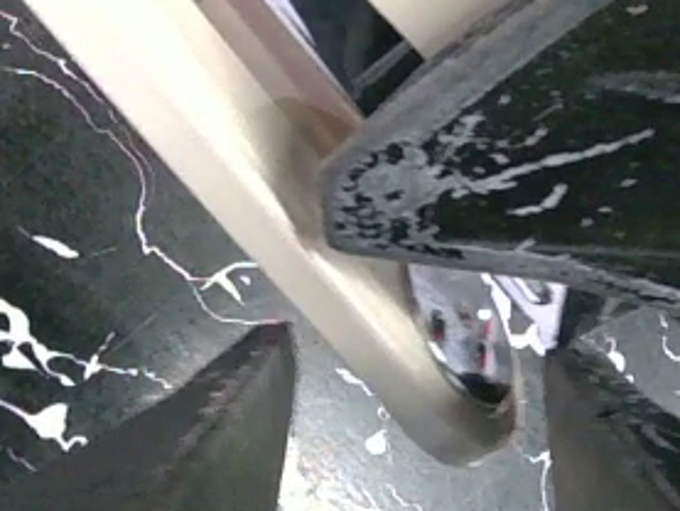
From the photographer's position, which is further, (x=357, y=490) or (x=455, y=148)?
(x=357, y=490)

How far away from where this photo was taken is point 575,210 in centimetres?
10.2

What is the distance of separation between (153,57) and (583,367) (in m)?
0.066

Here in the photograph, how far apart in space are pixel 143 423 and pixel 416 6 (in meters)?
0.054

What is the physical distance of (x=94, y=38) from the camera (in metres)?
0.110

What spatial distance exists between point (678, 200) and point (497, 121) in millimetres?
21

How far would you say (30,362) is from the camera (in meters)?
0.222

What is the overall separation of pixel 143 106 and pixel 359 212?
28 mm

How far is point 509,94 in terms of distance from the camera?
9.6 cm

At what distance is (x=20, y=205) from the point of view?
225mm

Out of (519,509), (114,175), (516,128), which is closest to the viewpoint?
(516,128)

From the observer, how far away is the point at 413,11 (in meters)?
0.107

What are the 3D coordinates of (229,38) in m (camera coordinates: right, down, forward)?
(-0.014, -0.028, 0.123)

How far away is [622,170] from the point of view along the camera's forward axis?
0.098 metres

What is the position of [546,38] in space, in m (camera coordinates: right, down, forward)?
(0.020, -0.021, 0.091)

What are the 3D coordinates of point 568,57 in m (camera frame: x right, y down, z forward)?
(0.022, -0.019, 0.092)

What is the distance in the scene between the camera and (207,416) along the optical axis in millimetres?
107

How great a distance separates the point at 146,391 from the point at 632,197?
15.7 centimetres

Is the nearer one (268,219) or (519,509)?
(268,219)

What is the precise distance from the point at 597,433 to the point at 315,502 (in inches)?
6.06

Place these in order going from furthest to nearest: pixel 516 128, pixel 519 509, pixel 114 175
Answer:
pixel 519 509, pixel 114 175, pixel 516 128

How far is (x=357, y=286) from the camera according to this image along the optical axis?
0.122 m
